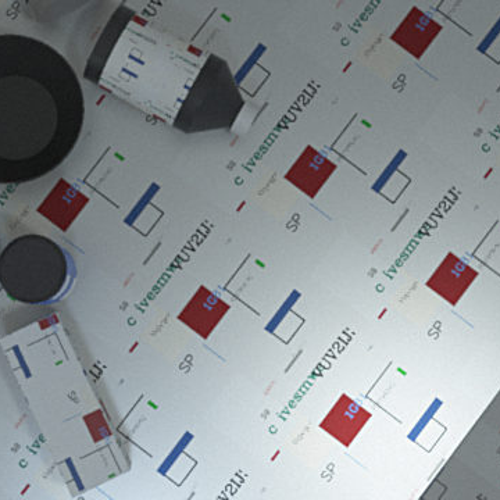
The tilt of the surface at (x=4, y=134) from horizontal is 0°.
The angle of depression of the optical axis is 85°.
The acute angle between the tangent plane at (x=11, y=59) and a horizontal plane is 63°.
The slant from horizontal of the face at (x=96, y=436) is 0°.
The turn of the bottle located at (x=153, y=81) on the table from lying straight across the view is 29°.
